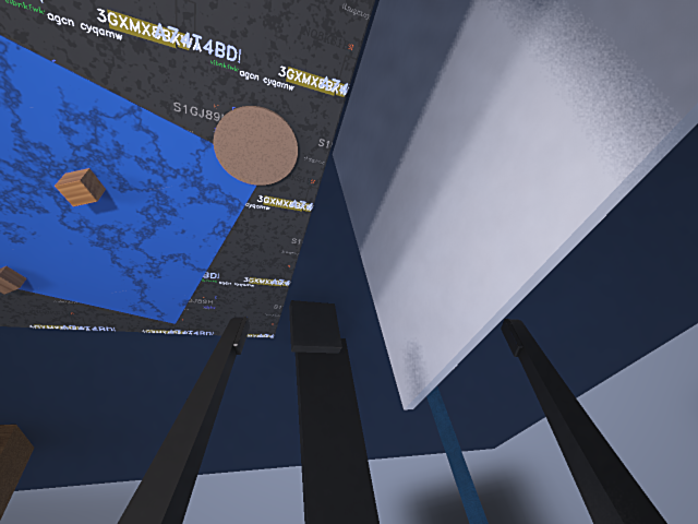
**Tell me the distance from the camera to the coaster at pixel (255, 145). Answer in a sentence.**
The coaster at pixel (255, 145) appears at a camera distance of 37.6 cm.

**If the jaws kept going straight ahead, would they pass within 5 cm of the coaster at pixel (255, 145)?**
no

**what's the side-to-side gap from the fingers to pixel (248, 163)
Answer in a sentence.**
Relative to the jaws, the side-to-side position of pixel (248, 163) is 13.2 cm left.

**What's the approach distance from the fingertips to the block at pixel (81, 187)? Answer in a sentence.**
To be level with the block at pixel (81, 187), the gripper must still advance 23.3 cm.

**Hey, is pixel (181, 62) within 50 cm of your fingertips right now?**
yes

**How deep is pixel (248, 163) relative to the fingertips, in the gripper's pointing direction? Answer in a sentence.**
In the gripper's forward direction, the gap from the tips to pixel (248, 163) measures 28.6 cm.

